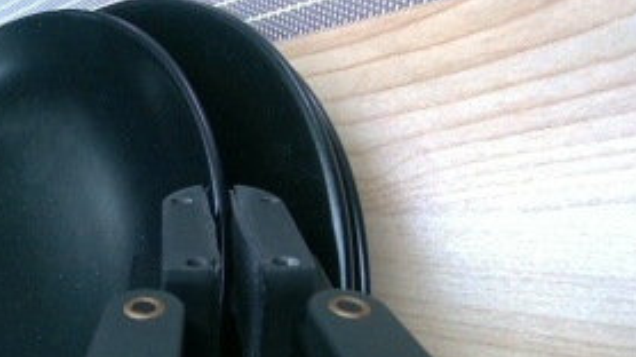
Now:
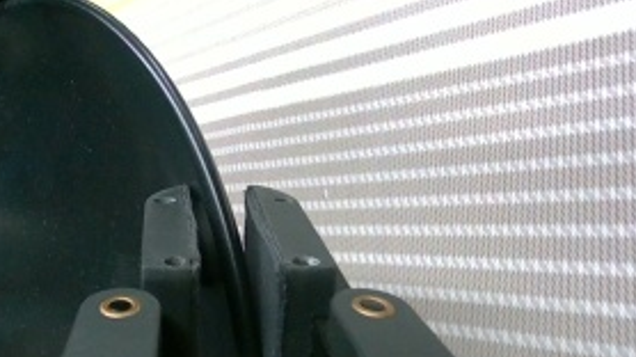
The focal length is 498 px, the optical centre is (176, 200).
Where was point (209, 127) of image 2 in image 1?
out of view
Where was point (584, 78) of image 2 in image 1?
out of view
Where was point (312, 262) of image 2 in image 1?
on the gripper
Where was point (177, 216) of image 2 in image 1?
on the gripper
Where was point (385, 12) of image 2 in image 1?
out of view
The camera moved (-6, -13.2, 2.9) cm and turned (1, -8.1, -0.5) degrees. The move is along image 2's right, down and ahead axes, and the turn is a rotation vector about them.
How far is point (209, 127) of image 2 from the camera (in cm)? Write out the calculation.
Match in image 1: out of view, so can't triangulate
Estimated depth ≈ 32.7 cm
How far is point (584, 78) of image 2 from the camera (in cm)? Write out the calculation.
Match in image 1: out of view, so can't triangulate
Estimated depth ≈ 18.0 cm
